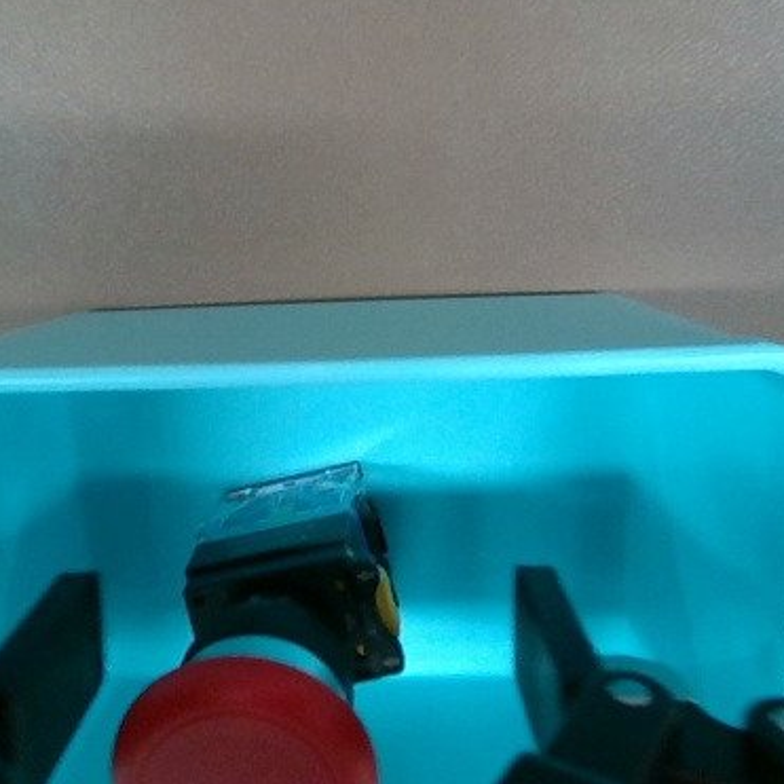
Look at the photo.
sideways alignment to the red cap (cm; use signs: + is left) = 0.7
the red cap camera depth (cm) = 10.7
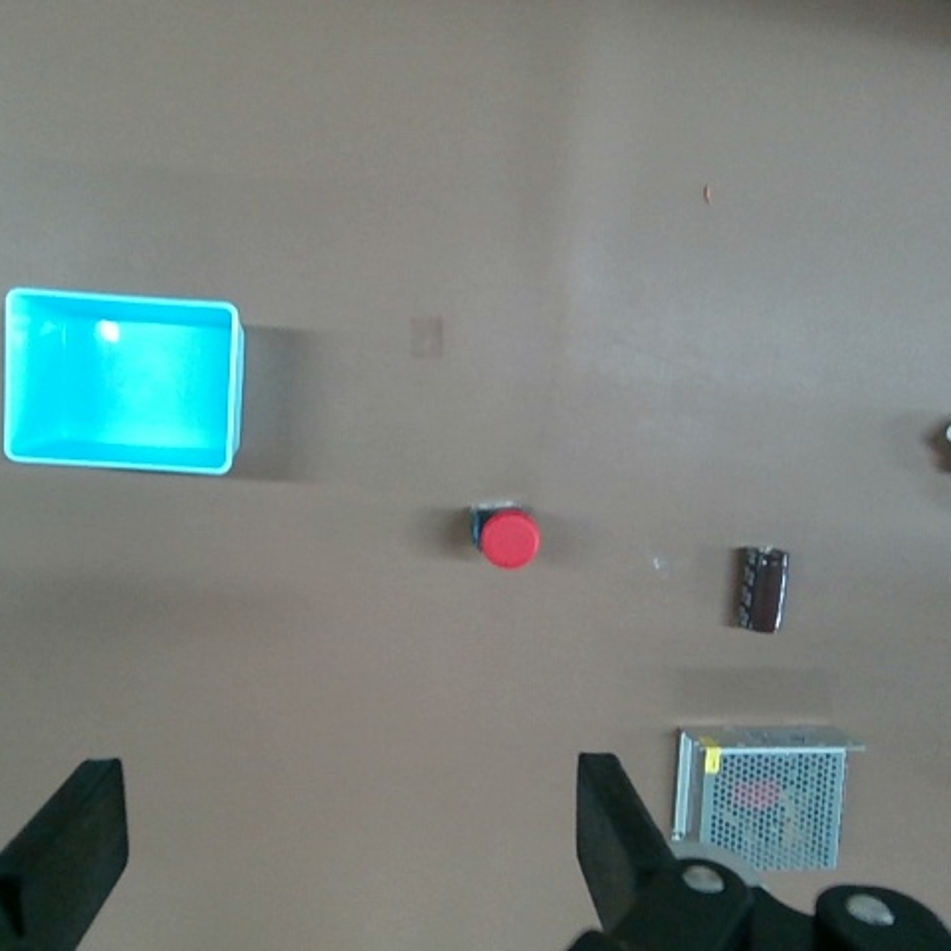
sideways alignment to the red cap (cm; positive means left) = -7.9
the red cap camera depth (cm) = 50.5
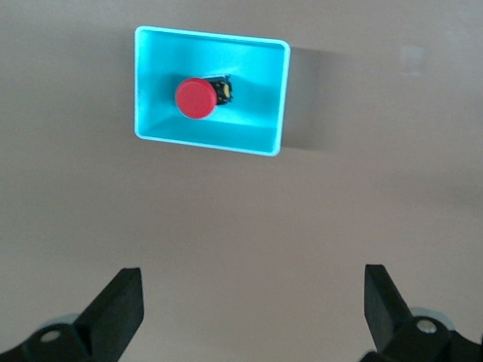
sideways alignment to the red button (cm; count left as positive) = 6.6
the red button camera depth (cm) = 34.2
